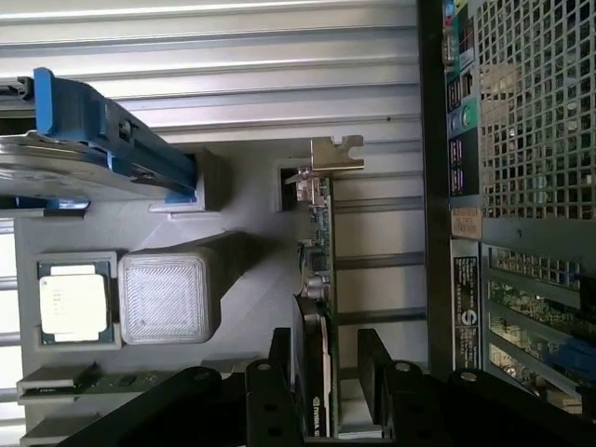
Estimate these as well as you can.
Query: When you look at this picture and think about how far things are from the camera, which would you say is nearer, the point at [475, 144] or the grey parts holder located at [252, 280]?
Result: point at [475, 144]
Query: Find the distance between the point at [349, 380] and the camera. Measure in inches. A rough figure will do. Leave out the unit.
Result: 10
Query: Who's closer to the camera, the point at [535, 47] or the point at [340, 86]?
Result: point at [535, 47]
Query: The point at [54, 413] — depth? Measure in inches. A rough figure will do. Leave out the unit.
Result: 10
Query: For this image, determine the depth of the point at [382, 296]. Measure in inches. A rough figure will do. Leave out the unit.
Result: 10
